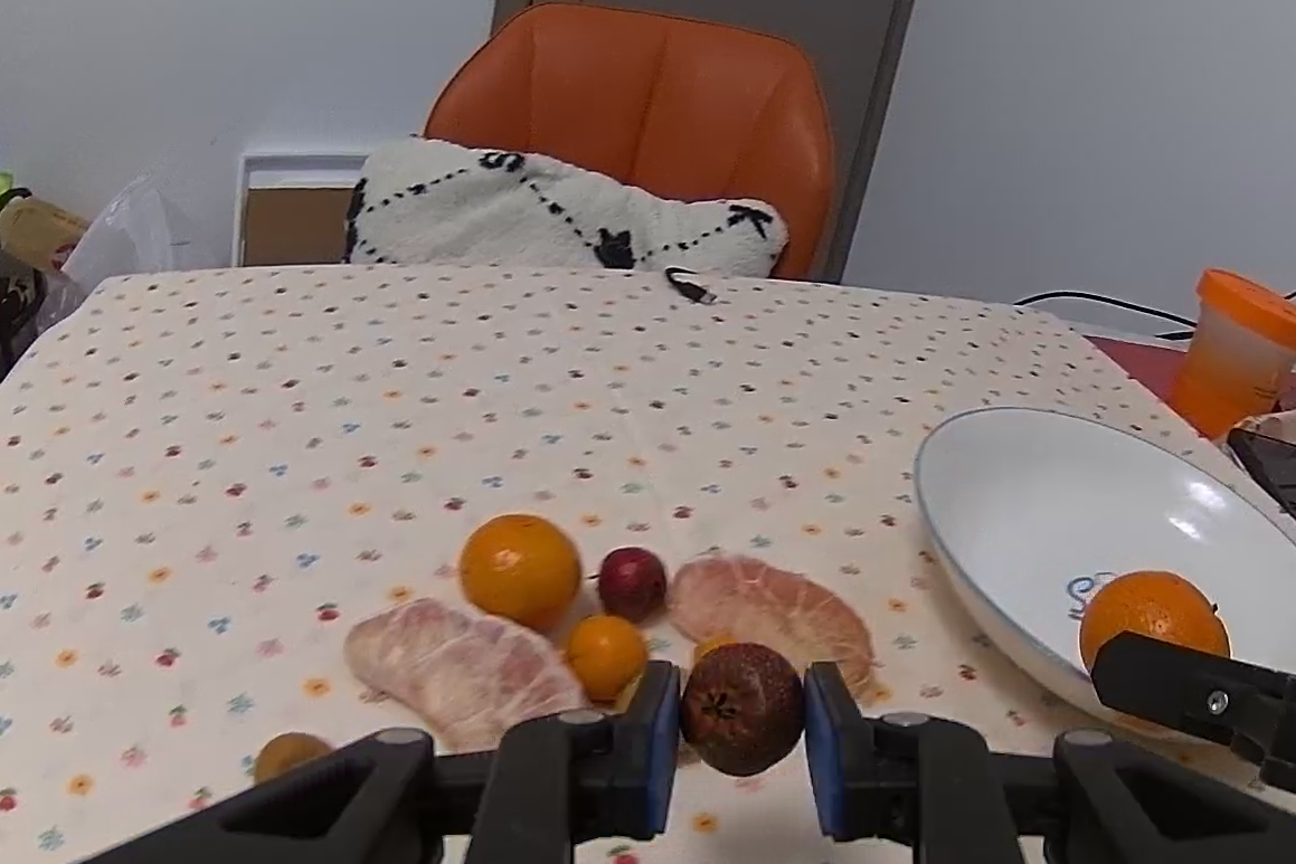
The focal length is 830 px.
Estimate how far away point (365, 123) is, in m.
1.43
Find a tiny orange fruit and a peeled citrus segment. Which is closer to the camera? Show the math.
Tiny orange fruit: pixel (516, 568), depth ≈ 23.9 cm
Peeled citrus segment: pixel (739, 598), depth ≈ 26.9 cm
Compare the depths: 23.9 < 26.9
Closer: tiny orange fruit
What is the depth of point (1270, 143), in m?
0.88
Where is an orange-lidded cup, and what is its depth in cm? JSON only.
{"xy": [1248, 341], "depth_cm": 49.6}
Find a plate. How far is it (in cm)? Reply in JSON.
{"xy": [1037, 502], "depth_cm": 36.8}
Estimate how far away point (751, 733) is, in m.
0.14
